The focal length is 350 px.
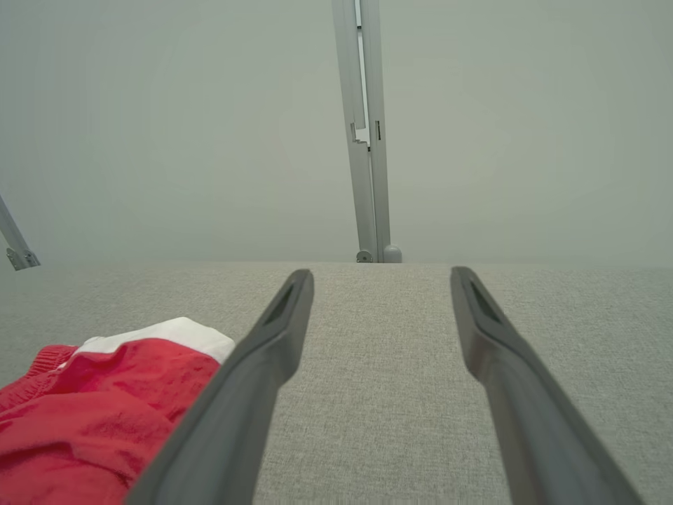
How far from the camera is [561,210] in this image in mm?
609

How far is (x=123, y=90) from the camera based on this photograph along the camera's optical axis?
73.0 cm

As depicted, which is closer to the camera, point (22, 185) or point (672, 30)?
point (672, 30)

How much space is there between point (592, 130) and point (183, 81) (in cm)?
75.0

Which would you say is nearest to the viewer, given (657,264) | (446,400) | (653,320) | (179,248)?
(446,400)

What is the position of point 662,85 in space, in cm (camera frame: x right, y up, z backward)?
(51.3, 26.4, -48.1)

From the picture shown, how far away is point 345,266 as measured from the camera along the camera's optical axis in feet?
1.443

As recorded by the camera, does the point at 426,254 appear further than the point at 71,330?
Yes

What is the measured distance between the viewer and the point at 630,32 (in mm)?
467

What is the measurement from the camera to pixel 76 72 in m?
0.737

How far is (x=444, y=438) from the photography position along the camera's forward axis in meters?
0.213

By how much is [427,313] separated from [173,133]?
0.669m

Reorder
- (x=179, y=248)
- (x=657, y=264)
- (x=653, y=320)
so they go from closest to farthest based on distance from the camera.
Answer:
1. (x=653, y=320)
2. (x=657, y=264)
3. (x=179, y=248)

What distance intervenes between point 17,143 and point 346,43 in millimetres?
829

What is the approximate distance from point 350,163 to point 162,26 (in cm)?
42.2

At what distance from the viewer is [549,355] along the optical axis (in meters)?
0.259

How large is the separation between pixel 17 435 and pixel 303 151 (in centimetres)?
58.4

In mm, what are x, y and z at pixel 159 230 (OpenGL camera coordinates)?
(-423, 53, -873)

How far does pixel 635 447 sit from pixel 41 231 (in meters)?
1.263

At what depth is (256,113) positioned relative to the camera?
68.0 centimetres

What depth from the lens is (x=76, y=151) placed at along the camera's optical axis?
828mm

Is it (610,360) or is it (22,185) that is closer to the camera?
(610,360)

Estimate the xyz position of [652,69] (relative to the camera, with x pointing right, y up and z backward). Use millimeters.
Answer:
(490, 285, -477)
